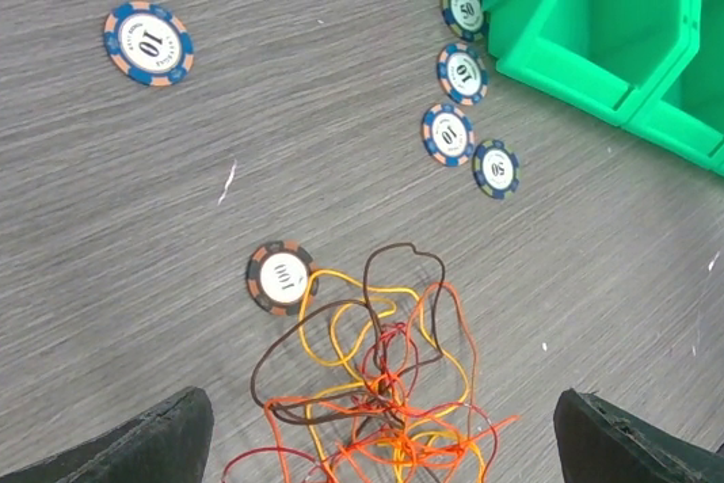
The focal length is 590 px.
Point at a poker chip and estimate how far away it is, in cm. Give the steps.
Pixel: (149, 44)
Endpoints: (105, 43), (193, 43)
Apparent size = 193 − 105 = 88 px
Physical size ≈ 4.0 cm
Depth = focal length × physical size ÷ apparent size = 590 × 4.0 ÷ 88 = 26.8 cm
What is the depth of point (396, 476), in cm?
34.5
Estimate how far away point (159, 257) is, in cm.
28.3
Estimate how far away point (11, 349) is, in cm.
24.9
